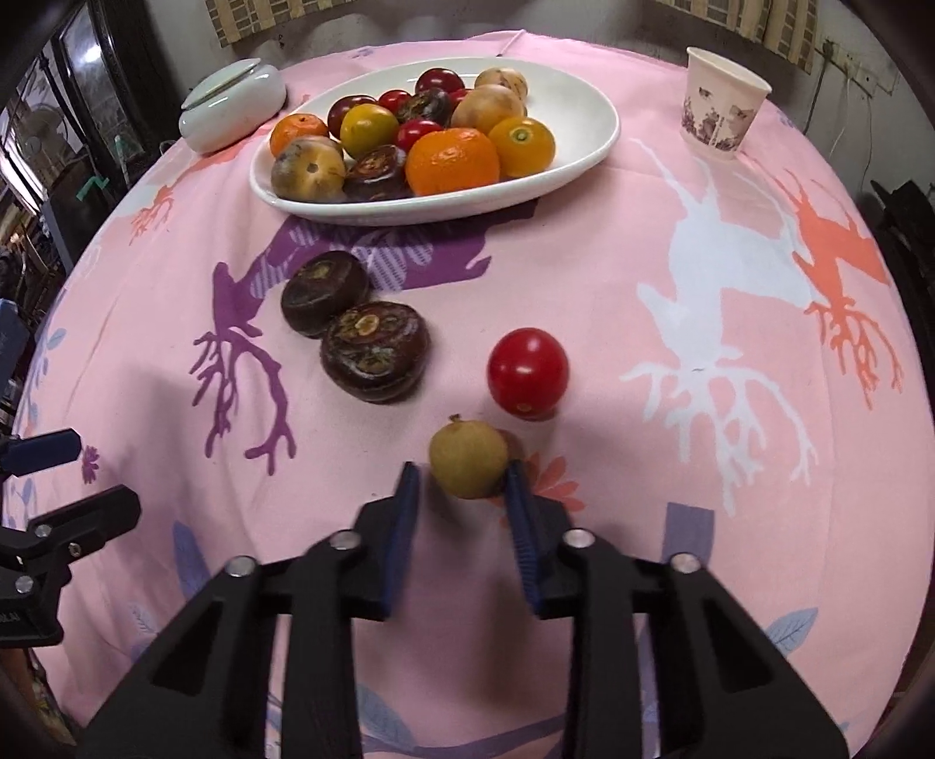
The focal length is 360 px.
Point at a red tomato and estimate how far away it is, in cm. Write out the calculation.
Location: (527, 367)
Endpoints: (505, 409), (550, 335)
Size in the image = √((550 − 505)² + (409 − 335)²) = 87 px
Physical size ≈ 3.0 cm
Distance = focal length × physical size ÷ size in the image = 360 × 3.0 ÷ 87 = 12.4 cm
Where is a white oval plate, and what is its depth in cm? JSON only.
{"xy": [579, 114], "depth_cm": 20.0}
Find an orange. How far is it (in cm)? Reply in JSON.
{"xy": [453, 159], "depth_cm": 14.2}
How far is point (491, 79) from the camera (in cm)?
20.0
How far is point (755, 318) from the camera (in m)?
0.136
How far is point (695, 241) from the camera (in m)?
0.159
